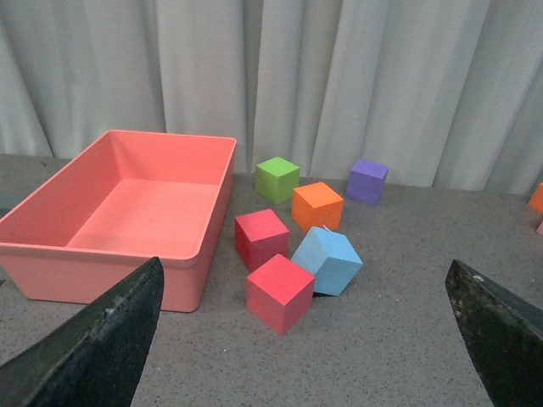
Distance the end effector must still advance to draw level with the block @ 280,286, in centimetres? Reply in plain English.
Roughly 21.5cm.
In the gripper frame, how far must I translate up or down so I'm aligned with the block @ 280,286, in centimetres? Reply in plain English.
20.7cm down.
